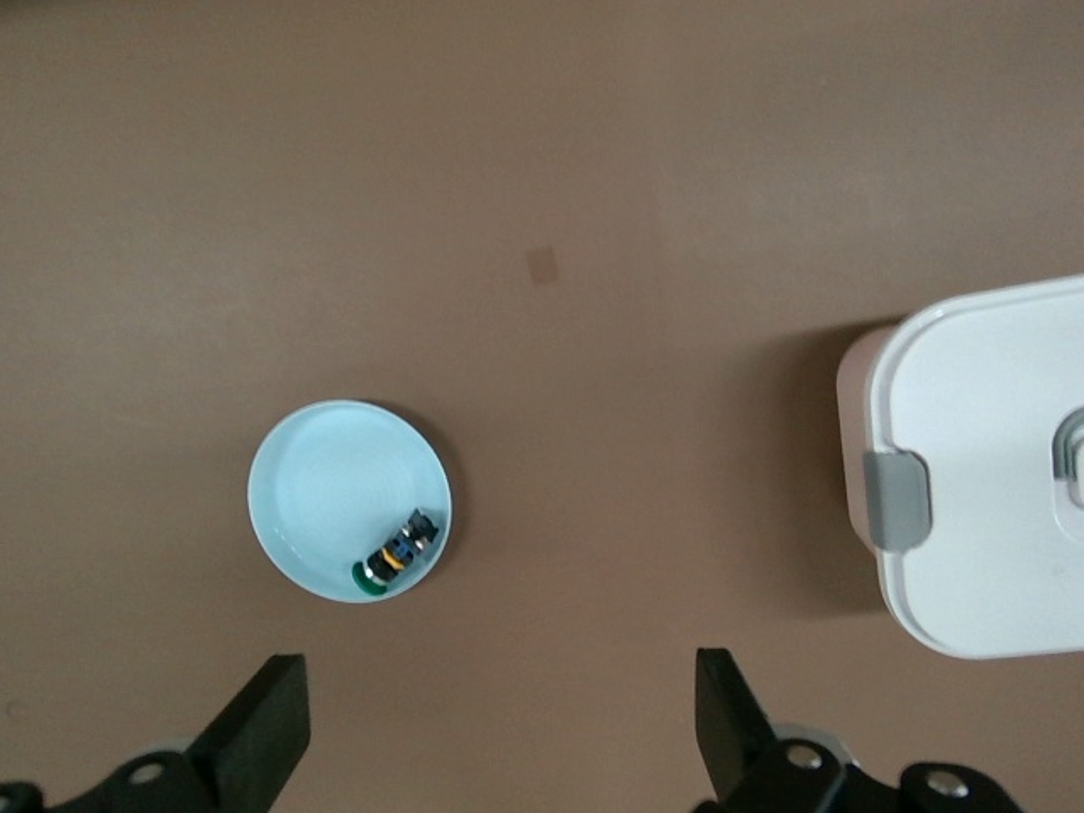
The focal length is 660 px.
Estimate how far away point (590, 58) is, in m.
0.527
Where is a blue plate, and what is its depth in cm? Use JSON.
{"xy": [324, 492], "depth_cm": 59.7}
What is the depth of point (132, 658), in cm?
64.2
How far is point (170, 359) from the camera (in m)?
0.591
